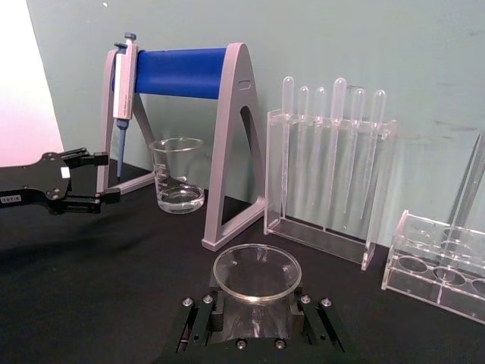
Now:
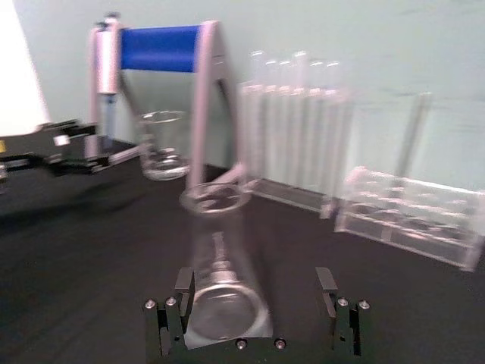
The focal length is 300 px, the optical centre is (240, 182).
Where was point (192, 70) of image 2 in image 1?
[213, 96]
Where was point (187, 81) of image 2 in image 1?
[208, 106]
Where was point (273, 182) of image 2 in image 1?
[299, 221]
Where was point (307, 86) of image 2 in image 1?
[344, 117]
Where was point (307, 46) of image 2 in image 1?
[344, 73]
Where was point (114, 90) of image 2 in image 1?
[129, 115]
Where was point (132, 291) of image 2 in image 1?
out of view
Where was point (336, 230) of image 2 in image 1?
[378, 287]
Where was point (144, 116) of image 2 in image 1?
[157, 143]
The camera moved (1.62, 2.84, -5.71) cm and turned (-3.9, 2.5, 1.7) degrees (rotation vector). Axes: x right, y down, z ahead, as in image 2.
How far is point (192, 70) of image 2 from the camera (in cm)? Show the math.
Match in image 1: (213, 96)
Lens distortion: small
With the camera's turn undone = (213, 96) rotated by (3.9, -2.5, -1.7) degrees = (196, 74)
Parallax in x = 196 - 192 = 4 px, too small to triangulate
Depth: about 45.7 cm
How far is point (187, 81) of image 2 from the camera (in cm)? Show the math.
Match in image 1: (208, 106)
Lens distortion: small
With the camera's turn undone = (208, 106) rotated by (3.9, -2.5, -1.7) degrees = (191, 85)
Parallax in x = 191 - 187 = 4 px, too small to triangulate
Depth: about 61.4 cm
